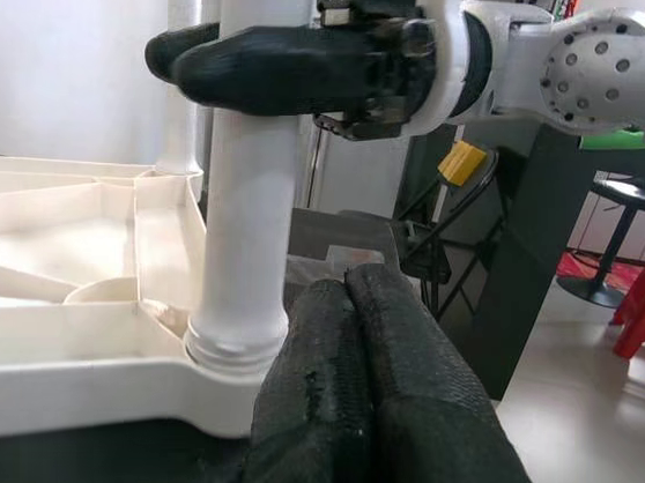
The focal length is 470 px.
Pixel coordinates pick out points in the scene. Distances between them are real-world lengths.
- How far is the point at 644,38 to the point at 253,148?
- 19.8 cm.
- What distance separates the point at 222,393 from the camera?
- 24.1 cm.
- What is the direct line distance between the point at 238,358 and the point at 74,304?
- 9.0 cm.
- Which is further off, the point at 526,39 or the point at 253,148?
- The point at 526,39.
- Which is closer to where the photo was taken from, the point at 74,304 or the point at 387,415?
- The point at 387,415.
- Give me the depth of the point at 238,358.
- 24.0 cm.
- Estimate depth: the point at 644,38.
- 23.3 cm.
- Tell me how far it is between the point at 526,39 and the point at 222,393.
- 24.5 cm.
